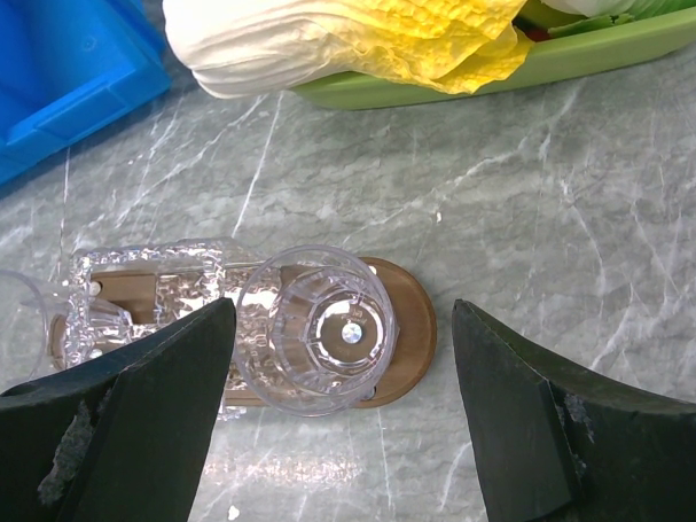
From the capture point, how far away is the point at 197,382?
117 millimetres

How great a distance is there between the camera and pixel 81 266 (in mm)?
267

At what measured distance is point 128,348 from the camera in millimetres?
102

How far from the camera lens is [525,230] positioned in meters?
0.318

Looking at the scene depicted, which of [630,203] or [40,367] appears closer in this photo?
[630,203]

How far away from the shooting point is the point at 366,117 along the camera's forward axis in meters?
0.363

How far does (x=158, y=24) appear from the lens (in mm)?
429

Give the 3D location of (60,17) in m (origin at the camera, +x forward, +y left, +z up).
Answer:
(0.456, 0.293, 0.248)

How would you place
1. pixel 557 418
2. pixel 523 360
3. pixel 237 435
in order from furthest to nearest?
1. pixel 237 435
2. pixel 523 360
3. pixel 557 418

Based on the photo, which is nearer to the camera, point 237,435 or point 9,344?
point 237,435

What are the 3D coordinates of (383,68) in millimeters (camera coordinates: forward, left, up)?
(237, -19, 102)

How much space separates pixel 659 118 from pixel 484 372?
30.3 centimetres

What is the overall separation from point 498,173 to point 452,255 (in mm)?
70

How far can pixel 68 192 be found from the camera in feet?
1.376

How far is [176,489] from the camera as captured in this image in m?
0.104

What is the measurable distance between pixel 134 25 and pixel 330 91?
0.203m

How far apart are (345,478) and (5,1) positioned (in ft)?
1.821

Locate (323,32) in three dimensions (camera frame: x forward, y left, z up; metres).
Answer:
(0.228, 0.012, 0.117)

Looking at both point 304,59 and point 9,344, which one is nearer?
point 304,59

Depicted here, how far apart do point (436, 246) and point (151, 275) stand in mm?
218

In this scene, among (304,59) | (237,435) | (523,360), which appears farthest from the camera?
(237,435)

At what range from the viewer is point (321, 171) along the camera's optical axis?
36.3 cm

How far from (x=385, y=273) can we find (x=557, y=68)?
17.7cm
